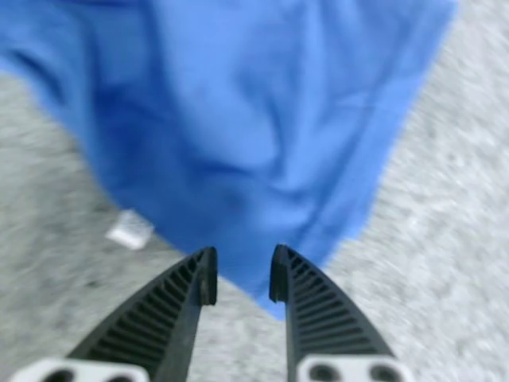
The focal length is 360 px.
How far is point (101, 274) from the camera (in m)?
0.168
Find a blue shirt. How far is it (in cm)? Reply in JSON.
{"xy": [238, 119], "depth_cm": 17.4}
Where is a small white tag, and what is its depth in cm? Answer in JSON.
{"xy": [130, 230], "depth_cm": 16.9}
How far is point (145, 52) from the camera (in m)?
0.179
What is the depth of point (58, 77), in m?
0.174
